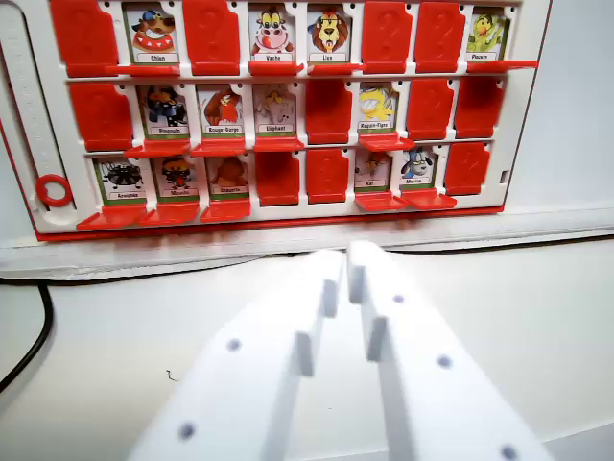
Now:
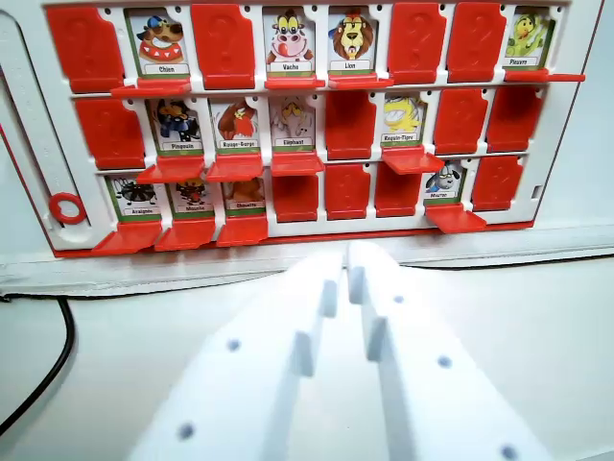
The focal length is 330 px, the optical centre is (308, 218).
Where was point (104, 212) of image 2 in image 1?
[89, 194]
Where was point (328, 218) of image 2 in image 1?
[309, 202]
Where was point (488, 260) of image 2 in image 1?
[463, 246]
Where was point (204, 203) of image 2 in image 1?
[189, 187]
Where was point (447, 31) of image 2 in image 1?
[413, 27]
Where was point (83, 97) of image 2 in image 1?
[78, 81]
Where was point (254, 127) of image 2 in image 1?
[239, 113]
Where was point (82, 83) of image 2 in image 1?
[77, 68]
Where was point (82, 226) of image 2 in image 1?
[68, 208]
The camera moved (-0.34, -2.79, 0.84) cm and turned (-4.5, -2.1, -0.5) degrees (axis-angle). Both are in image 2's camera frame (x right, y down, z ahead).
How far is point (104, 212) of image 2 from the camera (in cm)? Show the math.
Same point in image 1: (89, 194)
Lens distortion: small
With the camera's turn undone = (89, 194) rotated by (4.5, 2.1, 0.5) degrees = (104, 167)
Parallax in y = 167 - 212 = -45 px
Pixels from centre = 167 - 218 = -51 px
Depth = (focal length · move down - pixels from centre · move ahead) / parallax = (330 · (-2.79) - (-51) · 0.84) / (-45) = (-920.7 - (-42.84)) / (-45) = -877.86 / (-45) = 19.5 cm
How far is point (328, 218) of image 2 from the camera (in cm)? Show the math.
Same point in image 1: (309, 202)
Lens distortion: small
With the camera's turn undone = (309, 202) rotated by (4.5, 2.1, 0.5) degrees = (321, 176)
Parallax in y = 176 - 218 = -42 px
Pixels from centre = 176 - 218 = -42 px
Depth = (focal length · move down - pixels from centre · move ahead) / parallax = (330 · (-2.79) - (-42) · 0.84) / (-42) = (-920.7 - (-35.28)) / (-42) = -885.42 / (-42) = 21.1 cm
